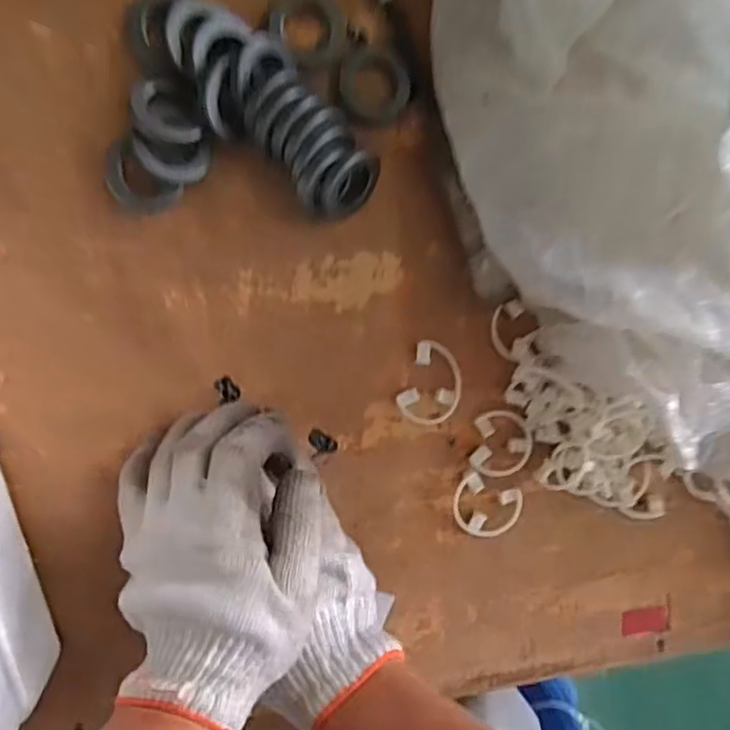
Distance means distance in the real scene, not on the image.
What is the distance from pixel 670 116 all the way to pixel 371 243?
176 mm

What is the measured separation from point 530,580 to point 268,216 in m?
0.301

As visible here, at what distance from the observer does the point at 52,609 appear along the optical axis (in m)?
0.403

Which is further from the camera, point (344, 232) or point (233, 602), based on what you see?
point (344, 232)

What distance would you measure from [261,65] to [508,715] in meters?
0.527

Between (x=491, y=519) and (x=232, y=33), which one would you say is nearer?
(x=232, y=33)

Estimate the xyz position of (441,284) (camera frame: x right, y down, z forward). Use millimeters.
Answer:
(49, -51, 420)

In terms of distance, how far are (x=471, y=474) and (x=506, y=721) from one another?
10.22 inches

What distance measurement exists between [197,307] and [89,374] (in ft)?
0.249

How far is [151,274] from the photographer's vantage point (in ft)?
1.291

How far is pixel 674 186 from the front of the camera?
1.107 feet

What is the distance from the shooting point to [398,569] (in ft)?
1.449

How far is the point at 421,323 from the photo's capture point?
42.4cm

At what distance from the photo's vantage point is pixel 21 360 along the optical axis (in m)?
0.388

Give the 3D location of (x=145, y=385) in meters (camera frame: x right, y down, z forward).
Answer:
(-0.133, 0.013, 0.401)

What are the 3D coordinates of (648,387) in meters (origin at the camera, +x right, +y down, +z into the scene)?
(0.142, 0.011, 0.331)

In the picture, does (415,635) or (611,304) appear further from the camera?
(415,635)

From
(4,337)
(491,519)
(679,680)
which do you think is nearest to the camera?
(4,337)

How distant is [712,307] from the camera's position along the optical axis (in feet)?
1.069

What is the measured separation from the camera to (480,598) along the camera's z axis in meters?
0.453

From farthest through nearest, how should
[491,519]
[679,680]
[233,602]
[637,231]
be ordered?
[679,680], [491,519], [637,231], [233,602]

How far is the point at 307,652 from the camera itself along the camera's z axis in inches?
13.93

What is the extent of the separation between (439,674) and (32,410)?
316mm
